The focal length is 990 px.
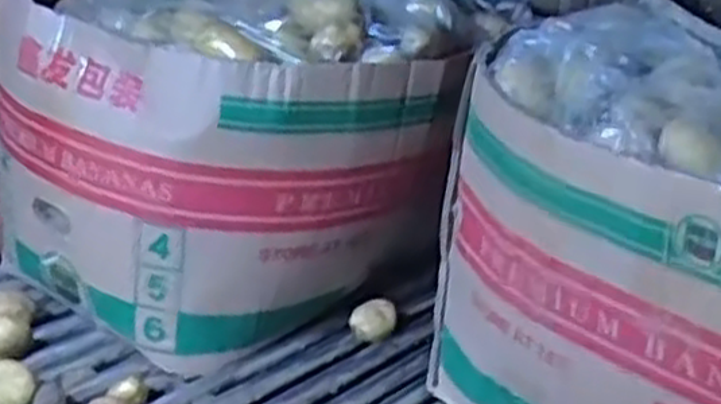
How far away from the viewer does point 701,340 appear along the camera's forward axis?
1.724 feet

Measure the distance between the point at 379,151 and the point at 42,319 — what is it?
0.348 meters

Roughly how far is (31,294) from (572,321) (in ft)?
1.679

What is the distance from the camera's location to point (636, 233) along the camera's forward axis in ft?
1.744

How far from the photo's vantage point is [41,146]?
78.8 cm

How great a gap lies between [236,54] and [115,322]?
0.250 meters

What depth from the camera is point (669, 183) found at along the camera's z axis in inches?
19.90

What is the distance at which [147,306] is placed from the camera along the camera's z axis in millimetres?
780

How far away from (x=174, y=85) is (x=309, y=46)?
0.331 ft

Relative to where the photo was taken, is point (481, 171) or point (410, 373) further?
point (410, 373)

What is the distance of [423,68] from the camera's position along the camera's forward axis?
73.9 centimetres

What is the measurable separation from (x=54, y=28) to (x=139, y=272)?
0.645ft

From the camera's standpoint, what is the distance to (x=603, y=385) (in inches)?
23.45

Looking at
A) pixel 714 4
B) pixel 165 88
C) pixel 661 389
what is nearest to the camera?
pixel 661 389

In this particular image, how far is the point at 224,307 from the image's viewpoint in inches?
30.95

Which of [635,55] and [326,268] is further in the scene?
[326,268]

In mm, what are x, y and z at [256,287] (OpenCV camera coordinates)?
(-81, 67, 787)

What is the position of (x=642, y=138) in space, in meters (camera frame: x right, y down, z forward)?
(0.152, -0.034, 0.529)

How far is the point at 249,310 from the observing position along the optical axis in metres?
0.795

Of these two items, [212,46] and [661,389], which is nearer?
[661,389]

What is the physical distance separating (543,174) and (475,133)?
85 mm

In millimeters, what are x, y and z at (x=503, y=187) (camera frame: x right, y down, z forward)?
(89, -9, 617)

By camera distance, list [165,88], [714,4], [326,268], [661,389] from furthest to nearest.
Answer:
1. [326,268]
2. [165,88]
3. [714,4]
4. [661,389]
